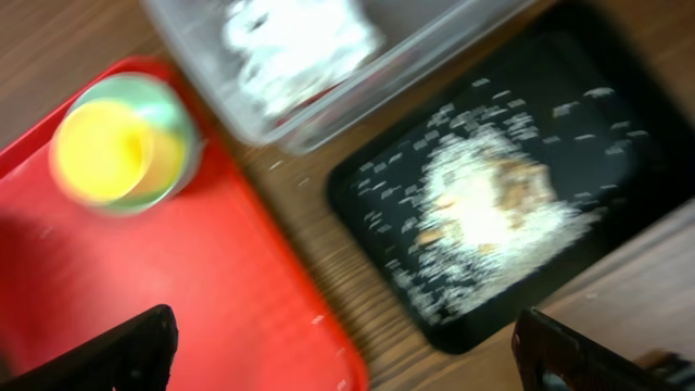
Query: Need depth of point (644, 16) from the camera.
Result: Around 308 millimetres
Query: How far away from the viewer does point (363, 207) sit?
Result: Around 329 millimetres
Query: Measure how far point (644, 16) and point (463, 33) are from each other.
Result: Around 159 millimetres
Query: Work out how far point (306, 260) is from the camera's viewpoint.
Result: Around 337 millimetres
Query: What's the distance to point (463, 33) from the camera position?
Result: Around 312 millimetres
Query: What's the camera depth reading for point (442, 111)?
Result: Around 321 millimetres
Query: Judge whether point (582, 218) lies more than 200 millimetres away from the camera.
Result: Yep
Query: I'd like to know the distance between point (393, 193) and point (442, 111).
Result: Around 87 millimetres
